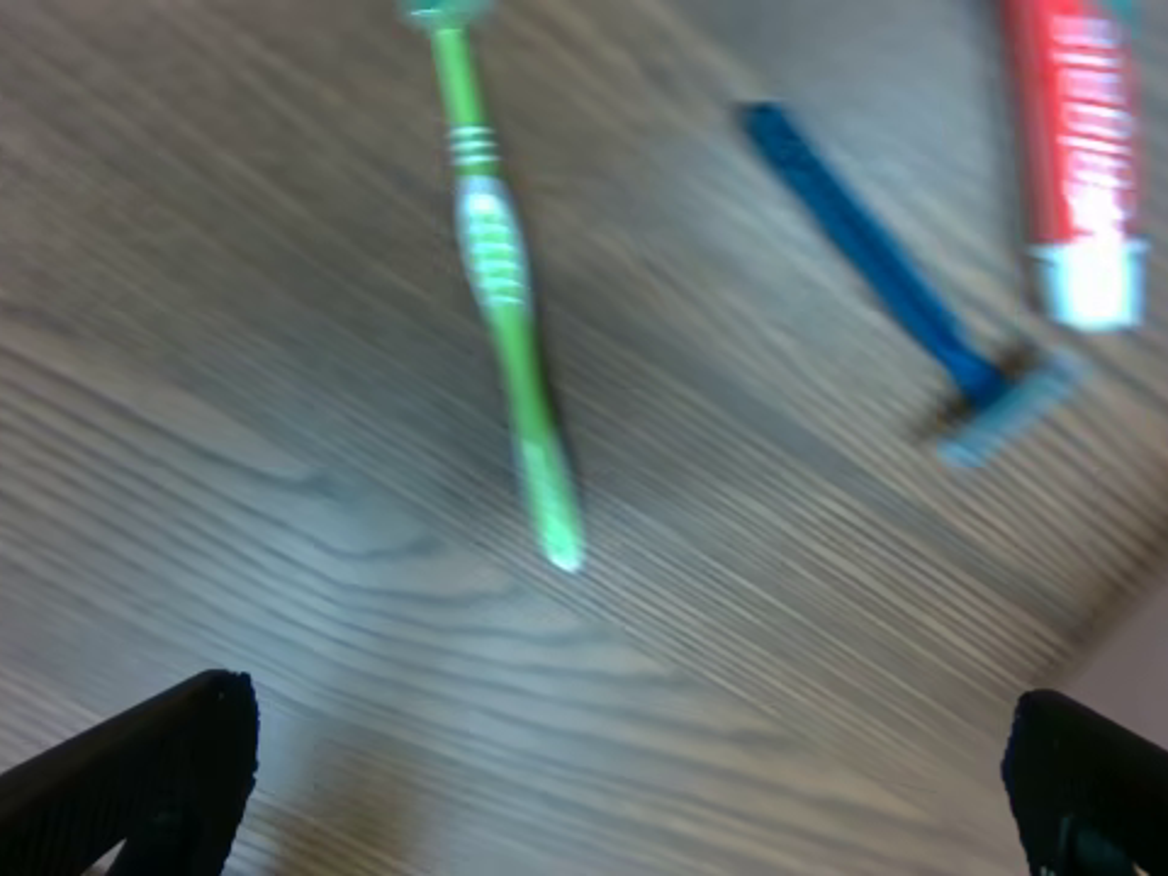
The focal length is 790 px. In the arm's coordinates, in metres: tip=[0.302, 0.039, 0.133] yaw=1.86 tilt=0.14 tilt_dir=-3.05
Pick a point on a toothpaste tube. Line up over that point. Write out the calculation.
Toothpaste tube: pixel (1071, 47)
Where the gripper would land: (611, 401)
Offset right in the image ≈ 0.109 m
Offset up in the image ≈ 0.093 m
Image right, in the arm's axes = (cos(yaw), sin(yaw)) = (cos(1.86), sin(1.86)) = (-0.285, 0.958)
Image up, in the arm's axes = (-sin(yaw), cos(yaw)) = (-0.958, -0.285)
Move = offset right * image right + offset up * image up = 0.109 * (-0.285, 0.958) + 0.093 * (-0.958, -0.285) = (-0.120, 0.078) m
Goal = tip + move = (0.302, 0.039) + (-0.120, 0.078) = (0.182, 0.117) m
Distance to move = sqrt((-0.120)^2 + 0.078^2) = 0.143 m
Lined up before the move (within 0.02 m)? 0.143 >= 0.02, so no
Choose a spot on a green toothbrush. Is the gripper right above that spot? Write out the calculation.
Green toothbrush: pixel (487, 217)
Where the gripper would land: (611, 401)
Offset right in the image ≈ -0.034 m
Offset up in the image ≈ 0.052 m
Image right, in the arm's axes = (cos(yaw), sin(yaw)) = (cos(1.86), sin(1.86)) = (-0.285, 0.958)
Image up, in the arm's axes = (-sin(yaw), cos(yaw)) = (-0.958, -0.285)
Move = offset right * image right + offset up * image up = -0.034 * (-0.285, 0.958) + 0.052 * (-0.958, -0.285) = (-0.040, -0.047) m
Goal = tip + move = (0.302, 0.039) + (-0.040, -0.047) = (0.262, -0.008) m
Distance to move = sqrt((-0.040)^2 + (-0.047)^2) = 0.062 m
Lined up (within 0.02 m)? 0.062 >= 0.02, so no
